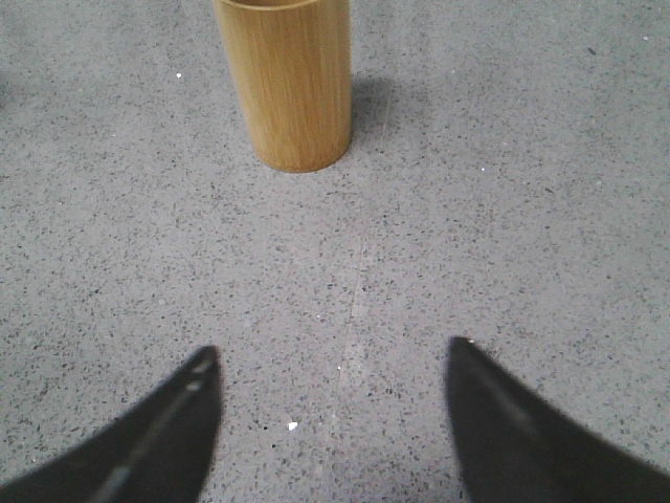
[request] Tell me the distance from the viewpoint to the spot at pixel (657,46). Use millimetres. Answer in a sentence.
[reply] The spot at pixel (657,46) has a depth from the camera of 456 millimetres.
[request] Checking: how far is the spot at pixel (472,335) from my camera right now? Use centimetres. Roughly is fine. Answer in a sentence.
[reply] In this image, the depth of the spot at pixel (472,335) is roughly 30 centimetres.
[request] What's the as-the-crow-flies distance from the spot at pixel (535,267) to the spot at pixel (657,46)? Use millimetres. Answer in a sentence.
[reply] The estimated distance from the spot at pixel (657,46) to the spot at pixel (535,267) is 276 millimetres.
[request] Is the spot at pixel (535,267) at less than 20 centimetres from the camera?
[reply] nope
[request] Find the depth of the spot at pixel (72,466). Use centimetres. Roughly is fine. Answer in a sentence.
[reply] The camera is separated from the spot at pixel (72,466) by 7 centimetres.
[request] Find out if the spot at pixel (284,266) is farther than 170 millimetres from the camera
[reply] yep
